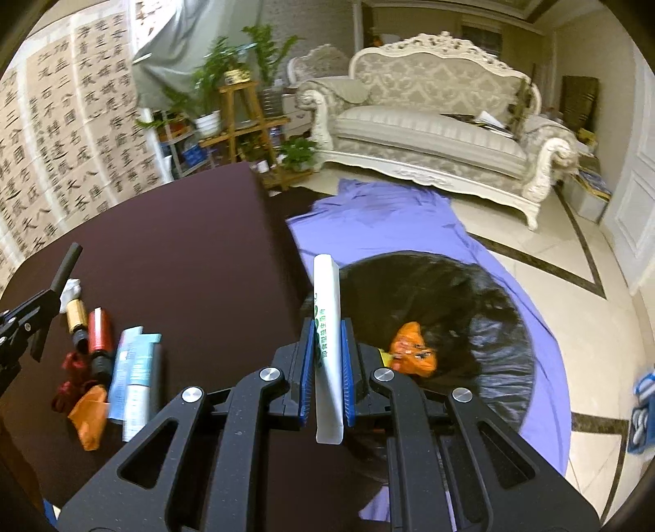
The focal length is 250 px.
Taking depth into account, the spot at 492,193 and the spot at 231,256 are 1.549 m apart.
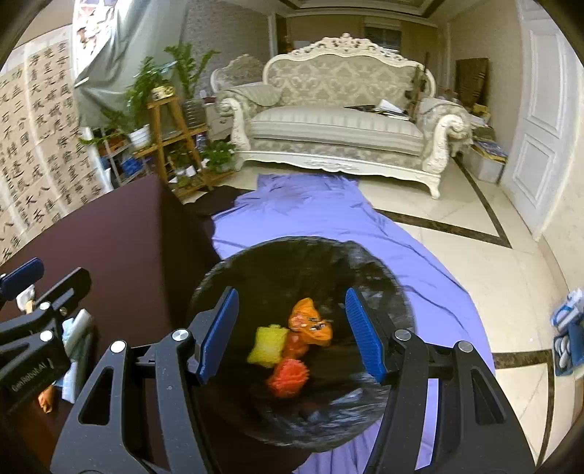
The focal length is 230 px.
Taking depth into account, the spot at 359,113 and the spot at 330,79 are 0.612 m apart.
